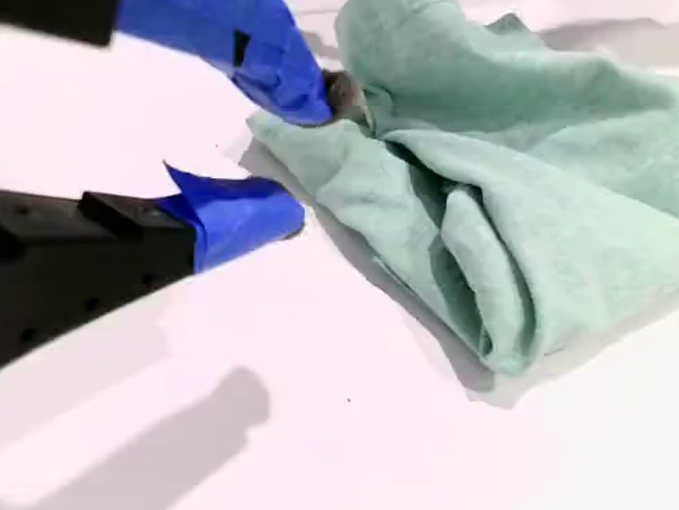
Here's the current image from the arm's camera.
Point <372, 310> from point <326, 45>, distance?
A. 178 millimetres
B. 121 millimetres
A
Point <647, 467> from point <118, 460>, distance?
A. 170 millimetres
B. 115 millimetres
B
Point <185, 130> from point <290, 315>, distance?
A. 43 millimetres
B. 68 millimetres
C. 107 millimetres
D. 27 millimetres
C
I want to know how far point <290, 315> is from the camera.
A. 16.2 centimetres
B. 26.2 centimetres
A
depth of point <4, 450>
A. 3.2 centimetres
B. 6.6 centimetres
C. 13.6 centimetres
C
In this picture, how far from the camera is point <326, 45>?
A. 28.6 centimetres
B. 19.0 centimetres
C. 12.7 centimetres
A
